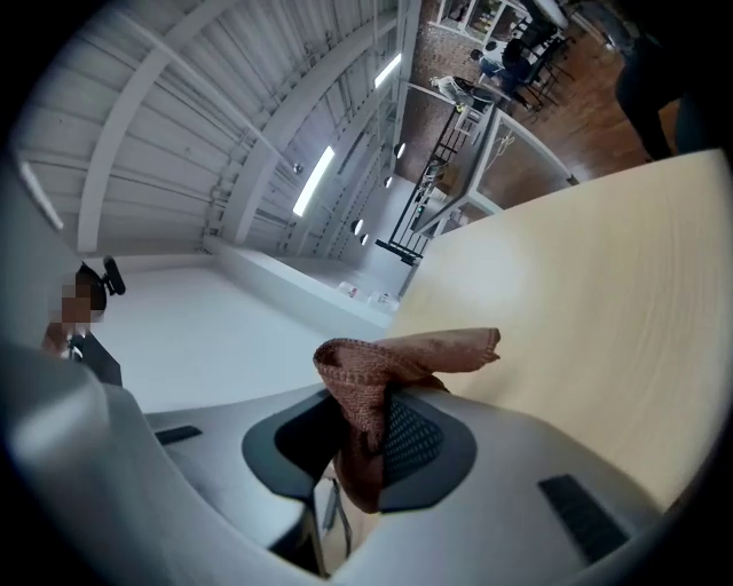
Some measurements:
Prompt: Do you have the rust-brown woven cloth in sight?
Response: yes

